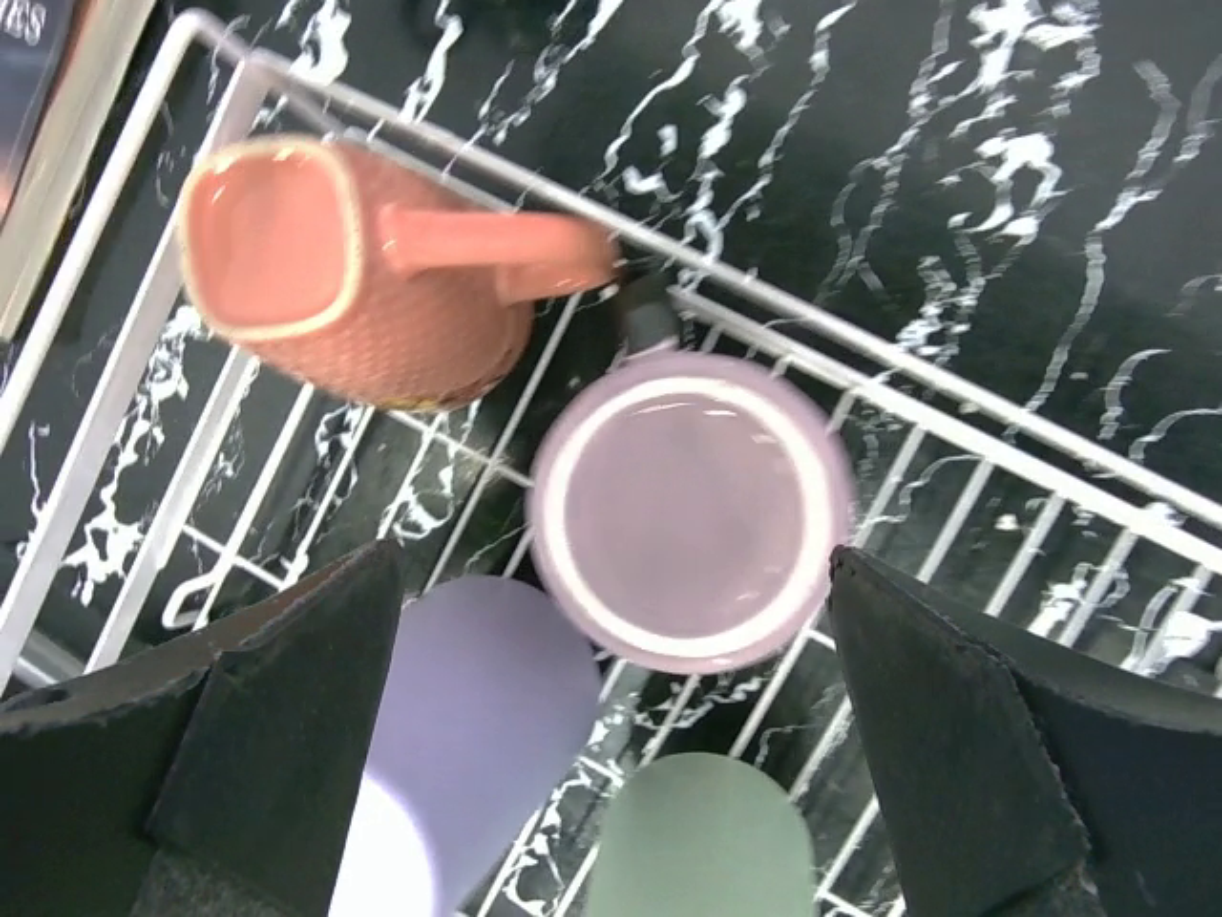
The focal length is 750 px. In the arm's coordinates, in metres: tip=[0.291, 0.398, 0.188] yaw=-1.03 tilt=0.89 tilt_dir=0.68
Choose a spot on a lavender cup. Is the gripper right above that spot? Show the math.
Lavender cup: at (487, 707)
Going straight down, the gripper lands at: (639, 544)
Gap right in the image ≈ -0.049 m
Gap up in the image ≈ -0.050 m
Image right, in the arm's axes = (cos(yaw), sin(yaw)) = (cos(-1.03), sin(-1.03)) = (0.515, -0.857)
Image up, in the arm's axes = (-sin(yaw), cos(yaw)) = (0.857, 0.515)
Move = gap right × image right + gap up × image up = -0.049 × (0.515, -0.857) + (-0.050) × (0.857, 0.515) = (-0.068, 0.016) m
New position = tip + move = (0.291, 0.398) + (-0.068, 0.016) = (0.223, 0.414) m
Length of the move = √((-0.068)² + 0.016²) = 0.070 m
Lined up (within 0.02 m)? 0.070 ≥ 0.02, so no
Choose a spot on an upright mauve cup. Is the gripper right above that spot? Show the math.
Upright mauve cup: at (692, 512)
Going straight down, the gripper lands at: (639, 544)
Gap right in the image ≈ 0.013 m
Gap up in the image ≈ 0.008 m
Image right, in the arm's axes = (cos(yaw), sin(yaw)) = (cos(-1.03), sin(-1.03)) = (0.515, -0.857)
Image up, in the arm's axes = (-sin(yaw), cos(yaw)) = (0.857, 0.515)
Move = gap right × image right + gap up × image up = 0.013 × (0.515, -0.857) + 0.008 × (0.857, 0.515) = (0.014, -0.007) m
New position = tip + move = (0.291, 0.398) + (0.014, -0.007) = (0.305, 0.391) m
Length of the move = √(0.014² + (-0.007)²) = 0.016 m
Lined up (within 0.02 m)? 0.016 < 0.02, so yes
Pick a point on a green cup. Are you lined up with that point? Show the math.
Green cup: at (703, 841)
Going straight down, the gripper lands at: (639, 544)
Gap right in the image ≈ 0.014 m
Gap up in the image ≈ -0.092 m
Image right, in the arm's axes = (cos(yaw), sin(yaw)) = (cos(-1.03), sin(-1.03)) = (0.515, -0.857)
Image up, in the arm's axes = (-sin(yaw), cos(yaw)) = (0.857, 0.515)
Move = gap right × image right + gap up × image up = 0.014 × (0.515, -0.857) + (-0.092) × (0.857, 0.515) = (-0.072, -0.059) m
New position = tip + move = (0.291, 0.398) + (-0.072, -0.059) = (0.219, 0.339) m
Length of the move = √((-0.072)² + (-0.059)²) = 0.093 m
Lined up (within 0.02 m)? 0.093 ≥ 0.02, so no
